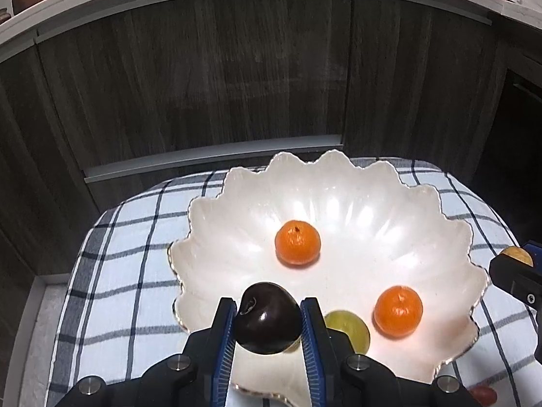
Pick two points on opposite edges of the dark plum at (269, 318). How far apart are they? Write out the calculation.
Real size ≈ 2.8 cm
Endpoints: (257, 354), (281, 287)
Size in the image = √((281 − 257)² + (354 − 287)²) = 71 px
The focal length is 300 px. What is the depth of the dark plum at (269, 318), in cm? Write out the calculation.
Depth = focal length × real size ÷ size in the image = 300 × 2.8 ÷ 71 = 11.8 cm
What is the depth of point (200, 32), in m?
0.42
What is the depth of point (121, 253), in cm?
33.1
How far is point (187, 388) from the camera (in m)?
0.07
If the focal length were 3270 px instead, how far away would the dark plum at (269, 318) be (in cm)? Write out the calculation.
Depth = focal length × real size ÷ size in the image = 3270 × 2.8 ÷ 71 = 129.0 cm
